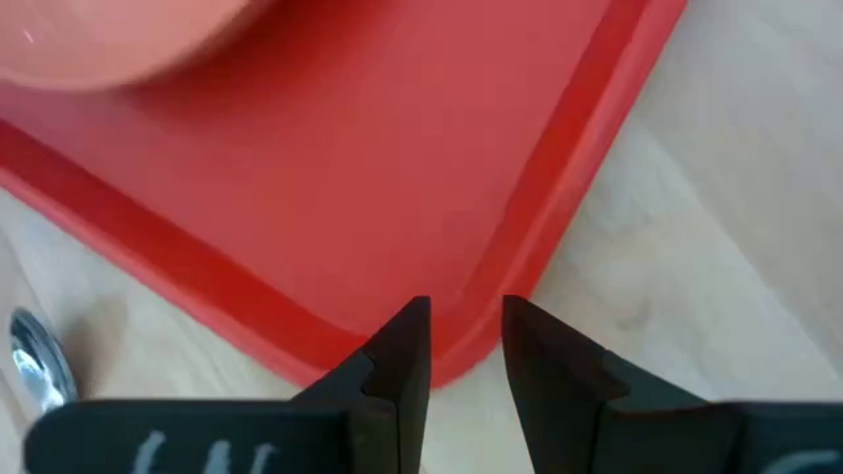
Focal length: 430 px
Question: At what distance from the camera does the tray @ (349, 170) appear (centimetres)? Return JSON.
Answer: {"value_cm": 16.6}

Question: At what distance from the camera does the spoon @ (36, 349) appear (centimetres)? Return JSON.
Answer: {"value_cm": 20.6}

Question: Estimate the left/right move needed to align the gripper with the spoon @ (36, 349). [centimetres] Return JSON. Positive means right.
Answer: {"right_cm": -20.1}

Question: Determine the lateral and vertical displacement of the end effector required to align it with the tray @ (349, 170) in the gripper frame. [centimetres] Return JSON. Use signs: + is right and down.
Answer: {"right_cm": -4.0, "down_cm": -2.2}

Question: up or down, gripper frame, gripper line to the spoon @ (36, 349), how far
[centimetres] Return JSON. Count down as positive.
Answer: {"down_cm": 6.8}

